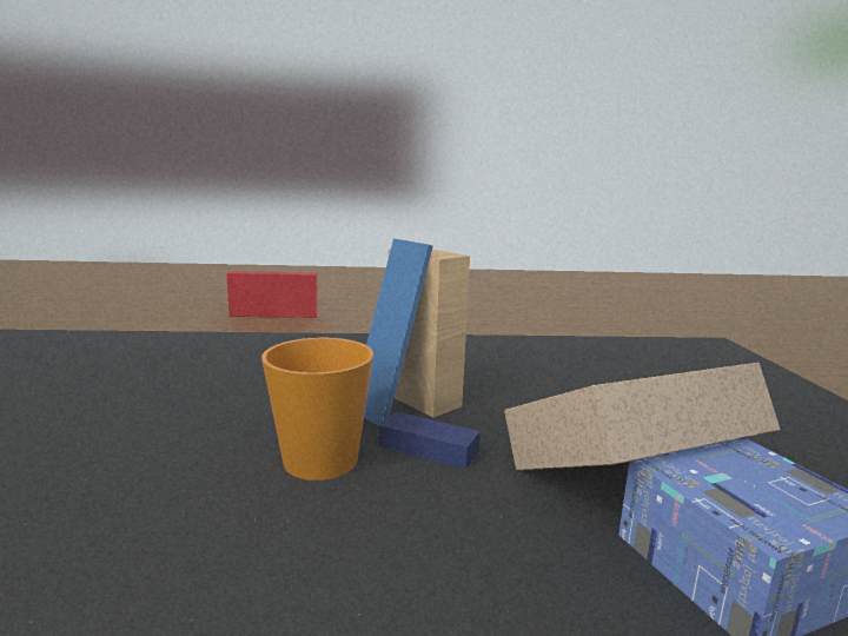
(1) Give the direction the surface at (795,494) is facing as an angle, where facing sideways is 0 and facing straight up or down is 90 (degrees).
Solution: About 90 deg.
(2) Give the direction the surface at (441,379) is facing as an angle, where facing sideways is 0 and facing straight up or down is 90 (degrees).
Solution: About 0 deg.
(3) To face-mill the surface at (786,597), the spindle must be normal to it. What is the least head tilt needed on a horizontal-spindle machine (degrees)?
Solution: About 0 deg.
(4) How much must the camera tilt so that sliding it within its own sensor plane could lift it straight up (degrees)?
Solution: About 15 deg.
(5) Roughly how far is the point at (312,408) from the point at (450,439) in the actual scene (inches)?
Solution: About 4.6 in.
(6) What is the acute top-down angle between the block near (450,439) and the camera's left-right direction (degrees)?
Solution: About 25 deg.
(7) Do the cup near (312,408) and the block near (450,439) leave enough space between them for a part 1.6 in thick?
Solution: No.
